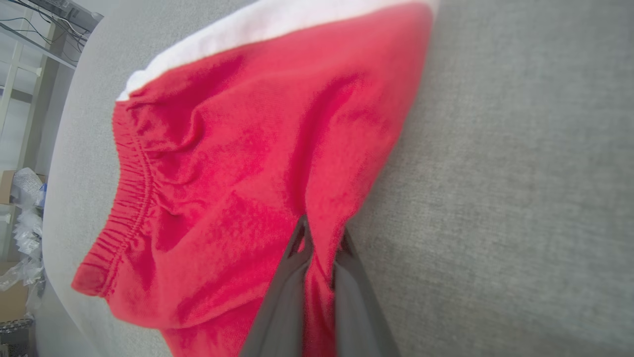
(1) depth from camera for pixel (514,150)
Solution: Roughly 0.086 m.
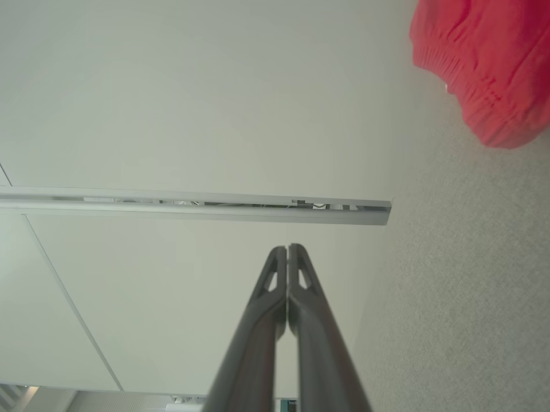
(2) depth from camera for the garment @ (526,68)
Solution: Roughly 0.107 m.
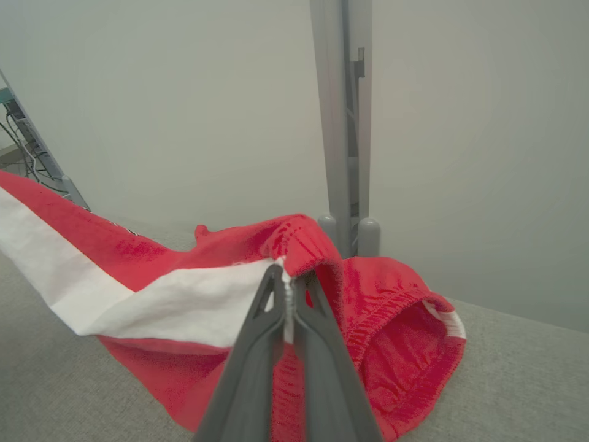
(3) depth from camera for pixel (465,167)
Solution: Roughly 0.381 m.
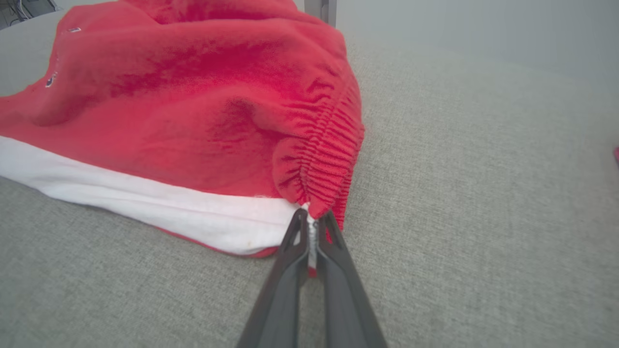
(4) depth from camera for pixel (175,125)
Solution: Roughly 0.108 m.
